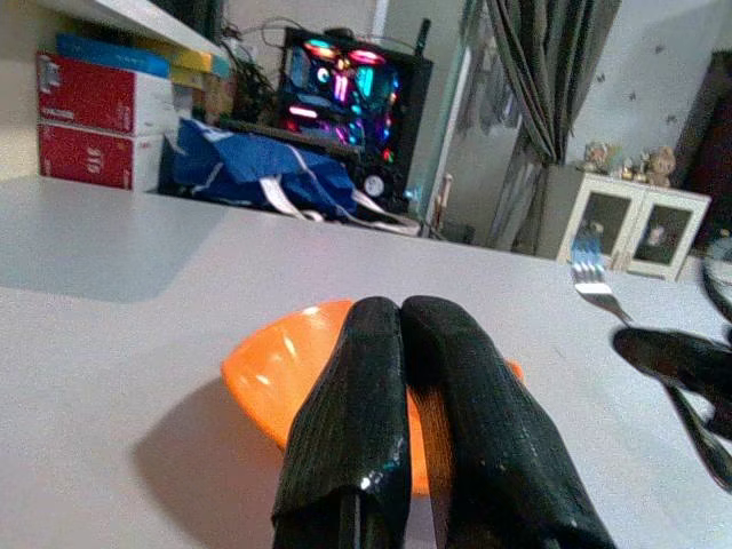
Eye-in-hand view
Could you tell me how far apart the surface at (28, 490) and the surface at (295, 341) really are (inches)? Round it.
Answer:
6 inches
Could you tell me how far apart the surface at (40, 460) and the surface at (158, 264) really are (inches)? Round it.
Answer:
12 inches
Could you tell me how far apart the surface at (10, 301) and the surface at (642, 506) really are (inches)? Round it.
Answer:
19 inches
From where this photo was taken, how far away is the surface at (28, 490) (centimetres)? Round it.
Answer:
22 centimetres
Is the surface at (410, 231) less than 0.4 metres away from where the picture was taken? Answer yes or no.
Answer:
no
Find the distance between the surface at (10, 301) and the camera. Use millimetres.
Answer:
372 millimetres
